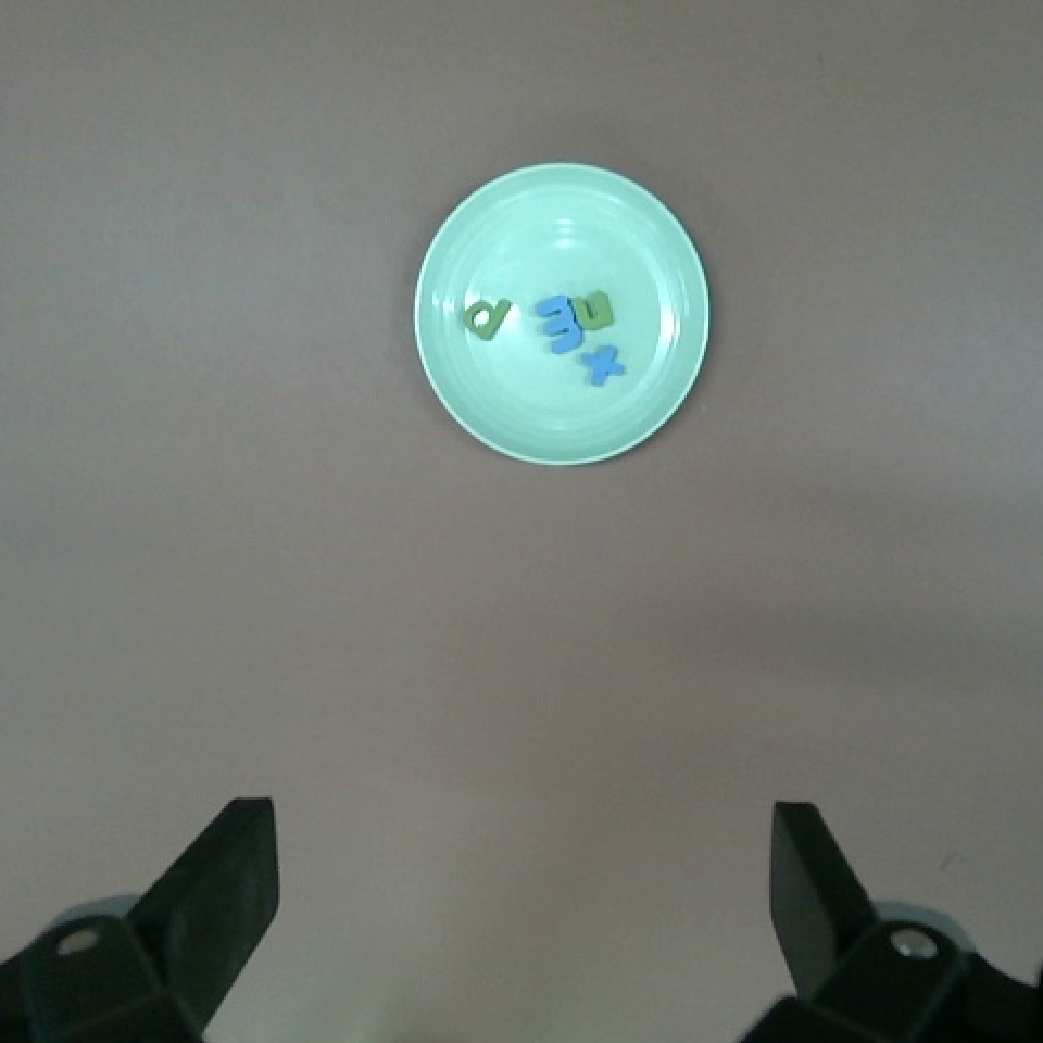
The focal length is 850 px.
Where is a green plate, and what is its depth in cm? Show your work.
Pixel: (561, 294)
Edges: (561, 164), (561, 463)
Apparent size = 463 - 164 = 299 px
True size ≈ 20.0 cm
Depth = focal length · true size / apparent size = 850 · 20.0 / 299 = 56.9 cm
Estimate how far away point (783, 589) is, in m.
0.63
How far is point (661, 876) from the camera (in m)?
0.67
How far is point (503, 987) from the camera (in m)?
0.69
